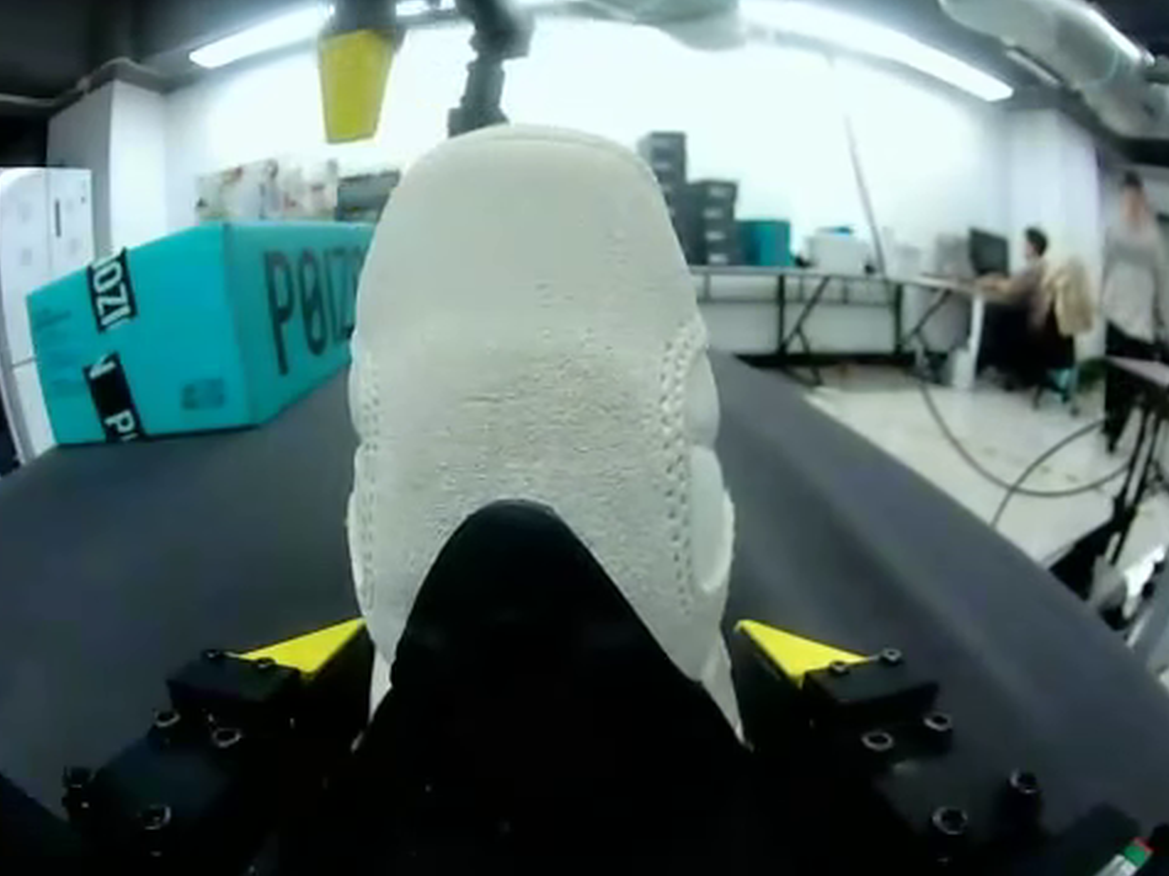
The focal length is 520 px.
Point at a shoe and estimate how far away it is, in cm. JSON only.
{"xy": [530, 343], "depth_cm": 8.0}
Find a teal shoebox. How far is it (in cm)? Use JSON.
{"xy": [205, 326], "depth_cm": 31.4}
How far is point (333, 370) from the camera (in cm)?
49.1
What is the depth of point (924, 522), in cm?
17.7
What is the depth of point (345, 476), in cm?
26.1
